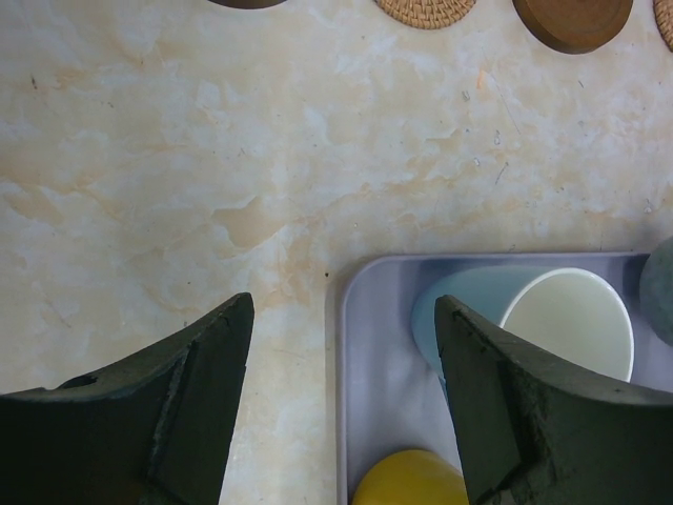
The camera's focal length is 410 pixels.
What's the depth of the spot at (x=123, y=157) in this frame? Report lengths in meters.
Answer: 0.230m
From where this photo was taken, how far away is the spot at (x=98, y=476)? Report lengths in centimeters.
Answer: 6.1cm
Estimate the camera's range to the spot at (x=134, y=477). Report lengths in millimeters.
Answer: 69mm
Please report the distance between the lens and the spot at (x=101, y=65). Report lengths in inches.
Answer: 8.9in
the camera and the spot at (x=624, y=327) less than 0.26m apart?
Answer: Yes
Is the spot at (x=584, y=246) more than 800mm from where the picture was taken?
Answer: No
